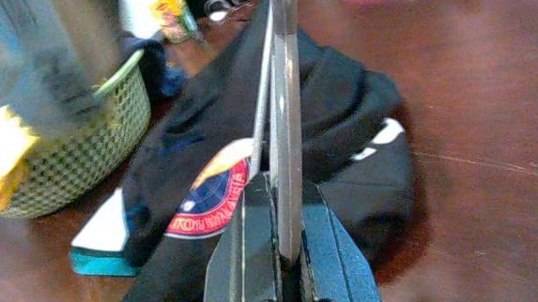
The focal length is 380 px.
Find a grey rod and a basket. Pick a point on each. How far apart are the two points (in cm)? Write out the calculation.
Grey rod: pixel (289, 194), depth ≈ 7.2 cm
Basket: pixel (66, 166), depth ≈ 37.5 cm
Gap across the image ≈ 19.0 cm
Depth gap = 37.5 − 7.2 = 30.3 cm
Total distance = √(gap across the image² + depth gap²) = √(19.0² + 30.3²) = 35.8 cm
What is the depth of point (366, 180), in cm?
19.8
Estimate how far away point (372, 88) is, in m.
0.254
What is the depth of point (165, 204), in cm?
24.0
